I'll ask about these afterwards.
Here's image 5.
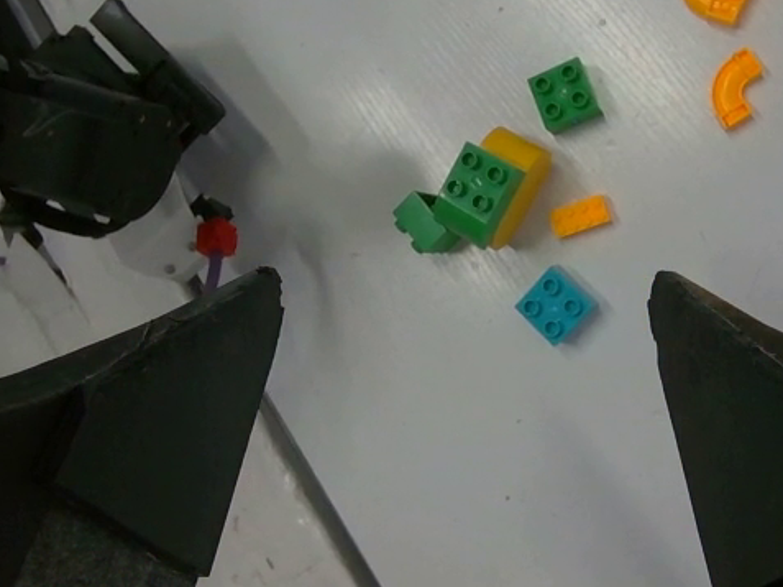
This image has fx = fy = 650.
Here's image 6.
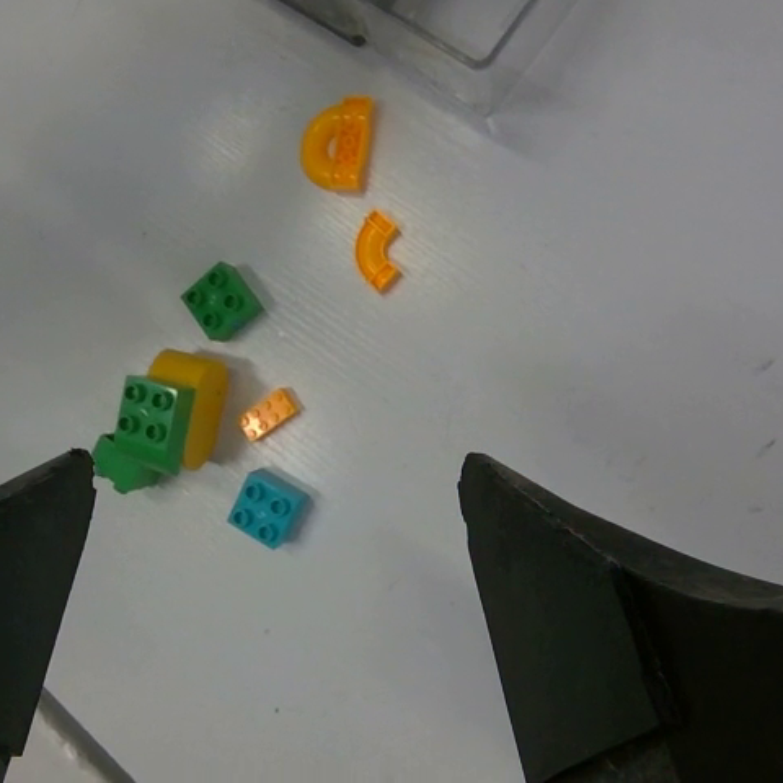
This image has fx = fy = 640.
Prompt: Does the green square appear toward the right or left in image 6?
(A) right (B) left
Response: (B)

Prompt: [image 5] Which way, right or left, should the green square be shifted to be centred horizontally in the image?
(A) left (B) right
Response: (A)

